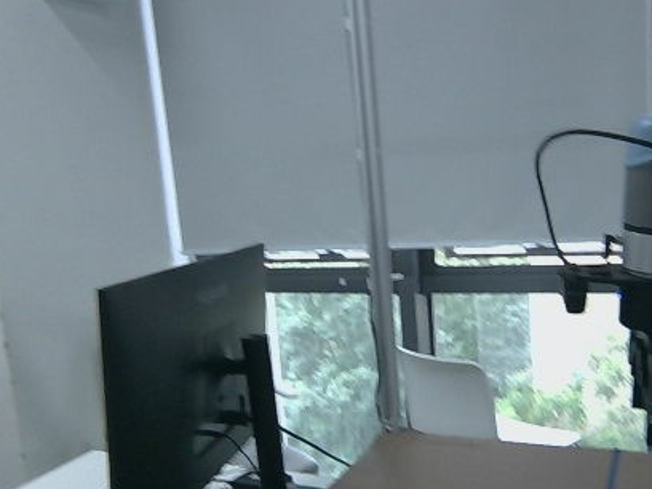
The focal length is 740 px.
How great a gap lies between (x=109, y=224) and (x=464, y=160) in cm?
118.1

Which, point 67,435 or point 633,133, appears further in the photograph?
point 67,435

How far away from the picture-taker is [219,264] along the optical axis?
1089 millimetres

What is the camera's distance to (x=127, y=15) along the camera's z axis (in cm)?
262.8

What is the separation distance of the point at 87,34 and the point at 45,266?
75.6cm

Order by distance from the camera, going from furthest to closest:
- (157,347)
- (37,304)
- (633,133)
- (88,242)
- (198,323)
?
(88,242) > (37,304) > (198,323) > (157,347) > (633,133)

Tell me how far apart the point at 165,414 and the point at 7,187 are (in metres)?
1.414

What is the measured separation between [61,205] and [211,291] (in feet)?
4.609

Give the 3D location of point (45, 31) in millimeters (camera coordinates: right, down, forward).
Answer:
(-813, -619, 2283)

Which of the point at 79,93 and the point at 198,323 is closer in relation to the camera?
the point at 198,323

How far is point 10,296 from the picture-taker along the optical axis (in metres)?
2.104

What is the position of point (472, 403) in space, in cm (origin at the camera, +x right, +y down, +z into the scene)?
(39.9, 43.5, 198.2)

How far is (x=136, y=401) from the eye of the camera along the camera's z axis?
86.3 centimetres

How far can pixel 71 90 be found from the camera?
2.363 metres

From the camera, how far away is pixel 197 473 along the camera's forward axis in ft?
3.278

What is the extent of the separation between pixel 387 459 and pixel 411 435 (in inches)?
4.52

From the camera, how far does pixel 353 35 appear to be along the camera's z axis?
1303 millimetres

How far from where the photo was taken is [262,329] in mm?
1224

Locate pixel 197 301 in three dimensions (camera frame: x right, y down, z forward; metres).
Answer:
(-0.171, 0.077, 1.007)

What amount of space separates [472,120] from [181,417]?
1.752 m

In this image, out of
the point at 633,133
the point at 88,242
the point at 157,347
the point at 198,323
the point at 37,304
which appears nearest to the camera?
the point at 633,133

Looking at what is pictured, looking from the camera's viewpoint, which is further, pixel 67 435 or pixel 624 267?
pixel 67 435

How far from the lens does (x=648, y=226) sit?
2.298ft
